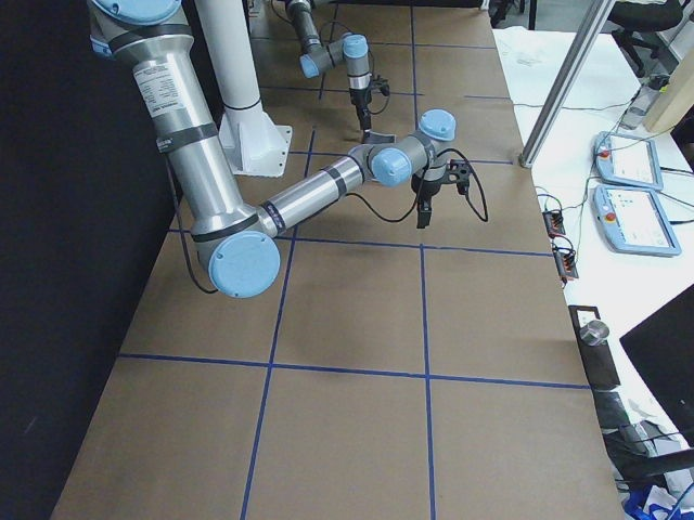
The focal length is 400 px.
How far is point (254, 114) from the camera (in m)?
1.301
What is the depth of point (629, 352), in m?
0.998
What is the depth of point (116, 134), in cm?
108.6
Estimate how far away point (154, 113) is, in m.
0.591
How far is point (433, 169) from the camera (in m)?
0.904
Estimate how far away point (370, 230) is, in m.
1.271
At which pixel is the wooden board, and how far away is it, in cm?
(673, 103), 160.7 cm
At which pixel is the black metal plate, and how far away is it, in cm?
(601, 369), 105.5 cm
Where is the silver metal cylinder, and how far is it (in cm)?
(595, 332), 109.4 cm
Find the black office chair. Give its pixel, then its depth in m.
(637, 24), 3.050 m
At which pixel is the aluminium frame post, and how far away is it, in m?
(569, 77), 1.142 m
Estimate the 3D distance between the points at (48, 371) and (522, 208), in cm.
139.4
